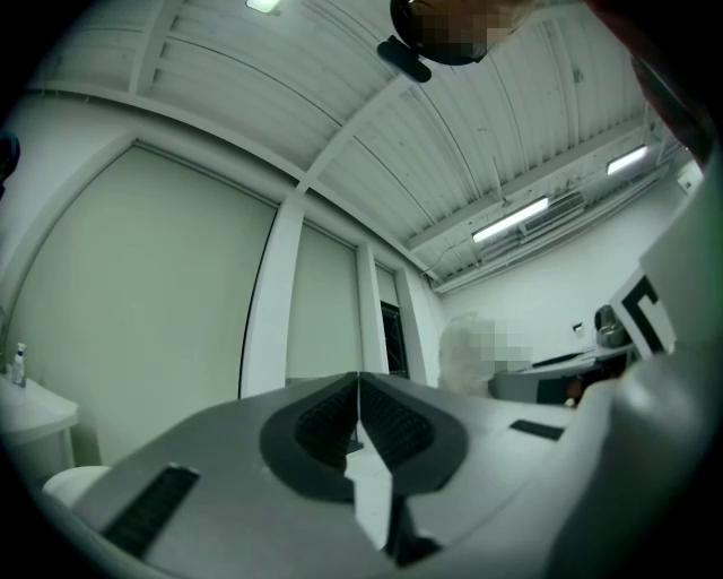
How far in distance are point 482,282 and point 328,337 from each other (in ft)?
9.532

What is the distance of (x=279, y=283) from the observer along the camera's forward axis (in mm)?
1067

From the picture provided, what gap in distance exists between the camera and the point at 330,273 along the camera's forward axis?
1.609 metres

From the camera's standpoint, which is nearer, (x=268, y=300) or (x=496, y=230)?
(x=268, y=300)

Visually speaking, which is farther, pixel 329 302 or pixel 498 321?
pixel 498 321

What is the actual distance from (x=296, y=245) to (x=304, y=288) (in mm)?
350

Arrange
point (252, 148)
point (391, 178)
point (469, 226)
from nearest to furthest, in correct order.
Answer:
1. point (252, 148)
2. point (391, 178)
3. point (469, 226)

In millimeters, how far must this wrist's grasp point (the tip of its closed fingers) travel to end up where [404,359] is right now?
2181

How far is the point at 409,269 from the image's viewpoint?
2487mm

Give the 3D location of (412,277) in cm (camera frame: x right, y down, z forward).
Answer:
(76.6, -18.7, 248.5)

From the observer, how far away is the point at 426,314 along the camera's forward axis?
2391 millimetres

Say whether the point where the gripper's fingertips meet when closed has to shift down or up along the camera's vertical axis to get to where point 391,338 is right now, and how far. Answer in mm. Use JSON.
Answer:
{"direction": "down", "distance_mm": 549}

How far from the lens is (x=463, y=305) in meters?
2.898

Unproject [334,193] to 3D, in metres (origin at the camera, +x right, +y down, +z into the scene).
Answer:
(-0.248, -0.892, 1.445)

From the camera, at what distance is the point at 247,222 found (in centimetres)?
115.6

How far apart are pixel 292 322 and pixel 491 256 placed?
2.936m

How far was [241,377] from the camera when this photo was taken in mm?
824

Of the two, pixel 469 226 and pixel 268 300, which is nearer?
pixel 268 300

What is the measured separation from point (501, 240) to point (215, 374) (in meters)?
3.565

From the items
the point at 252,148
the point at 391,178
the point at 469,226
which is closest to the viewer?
the point at 252,148

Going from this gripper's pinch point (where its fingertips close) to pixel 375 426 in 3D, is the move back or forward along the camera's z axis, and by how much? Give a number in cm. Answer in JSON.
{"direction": "back", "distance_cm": 2.5}

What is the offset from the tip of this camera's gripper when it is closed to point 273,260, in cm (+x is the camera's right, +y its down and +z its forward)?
(-61.0, -25.6, 97.4)

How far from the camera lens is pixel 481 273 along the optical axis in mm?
2526

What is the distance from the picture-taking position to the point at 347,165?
1.311m

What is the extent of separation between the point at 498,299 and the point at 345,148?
3.144m

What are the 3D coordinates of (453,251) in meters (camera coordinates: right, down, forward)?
(1.426, -0.599, 2.426)

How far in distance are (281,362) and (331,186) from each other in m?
1.542
